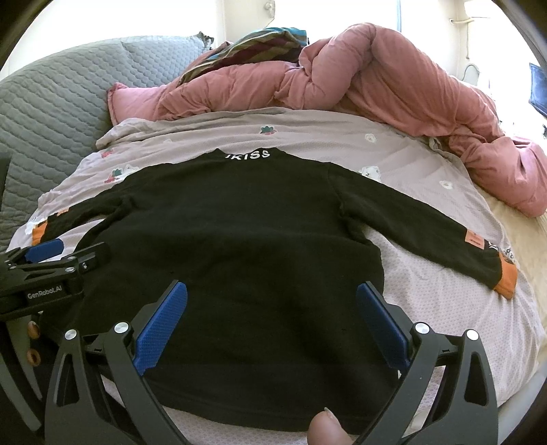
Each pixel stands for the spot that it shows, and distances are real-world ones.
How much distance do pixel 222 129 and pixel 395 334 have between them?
0.612m

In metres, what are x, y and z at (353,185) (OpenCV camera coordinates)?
(0.140, -0.068, 0.338)

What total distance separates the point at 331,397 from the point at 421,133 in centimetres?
68.0

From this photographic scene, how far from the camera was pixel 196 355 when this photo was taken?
5.82 inches

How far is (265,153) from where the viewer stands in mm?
432

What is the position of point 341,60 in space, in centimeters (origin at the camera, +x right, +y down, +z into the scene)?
(20.0, -47.6, 44.4)

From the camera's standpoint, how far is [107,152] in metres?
0.559

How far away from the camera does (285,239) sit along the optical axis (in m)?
0.222

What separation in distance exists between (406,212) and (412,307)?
17.3 cm

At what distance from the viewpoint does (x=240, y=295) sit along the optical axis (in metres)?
0.188

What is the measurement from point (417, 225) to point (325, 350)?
0.768 ft

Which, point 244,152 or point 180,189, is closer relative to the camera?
point 180,189

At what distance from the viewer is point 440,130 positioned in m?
0.420

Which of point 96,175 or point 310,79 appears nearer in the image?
point 96,175

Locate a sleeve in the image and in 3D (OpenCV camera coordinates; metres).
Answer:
[427, 229], at (0.235, 0.007, 0.253)

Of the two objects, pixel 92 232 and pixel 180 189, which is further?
pixel 180 189

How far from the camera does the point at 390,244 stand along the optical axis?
228mm

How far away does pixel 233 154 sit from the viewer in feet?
1.435
